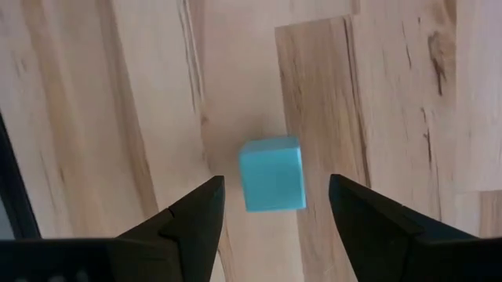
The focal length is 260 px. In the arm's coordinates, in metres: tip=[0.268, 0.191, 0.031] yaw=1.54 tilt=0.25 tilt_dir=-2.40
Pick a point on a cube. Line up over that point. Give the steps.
Cube: at (273, 174)
Going straight down, the gripper lands at: (283, 177)
Offset right in the picture ≈ -0.005 m
Offset up in the picture ≈ 0.002 m
Picture right, in the arm's axes = (cos(yaw), sin(yaw)) = (cos(1.54), sin(1.54)) = (0.031, 1.000)
Picture up, in the arm's axes = (-sin(yaw), cos(yaw)) = (-1.000, 0.031)
Move = offset right * picture right + offset up * picture up = -0.005 * (0.031, 1.000) + 0.002 * (-1.000, 0.031) = (-0.002, -0.005) m
Target = tip + move = (0.268, 0.191) + (-0.002, -0.005) = (0.266, 0.186) m
Length of the move = sqrt((-0.002)^2 + (-0.005)^2) = 0.005 m
Lined up already (within 0.02 m)? 0.005 < 0.02, so yes
